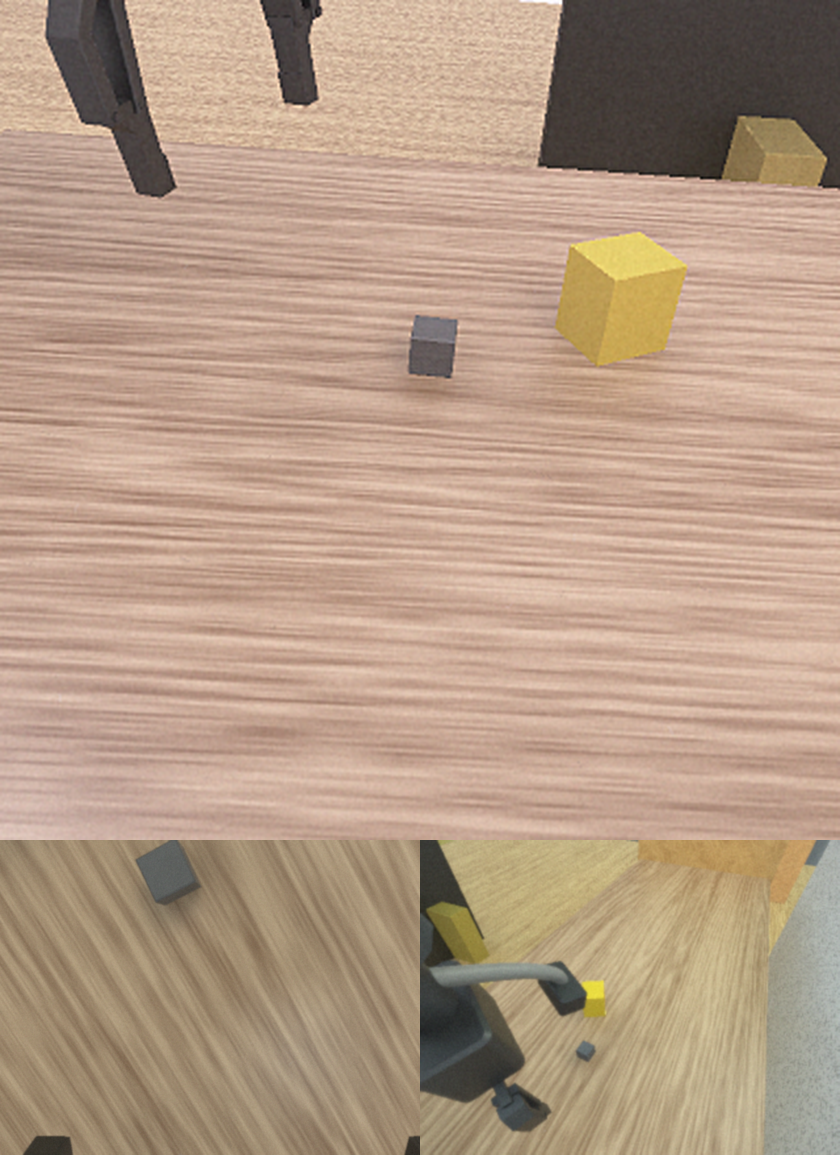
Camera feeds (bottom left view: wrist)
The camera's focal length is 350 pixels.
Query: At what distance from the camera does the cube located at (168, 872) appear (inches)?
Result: 7.3 in.
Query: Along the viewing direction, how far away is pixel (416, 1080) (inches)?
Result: 8.6 in.
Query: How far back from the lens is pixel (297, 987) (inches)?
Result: 8.5 in.
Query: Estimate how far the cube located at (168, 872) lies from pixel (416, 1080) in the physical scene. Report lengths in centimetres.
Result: 19.6 cm.
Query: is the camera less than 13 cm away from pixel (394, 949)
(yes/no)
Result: No.
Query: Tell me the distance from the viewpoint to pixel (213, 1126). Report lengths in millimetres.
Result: 240 mm.
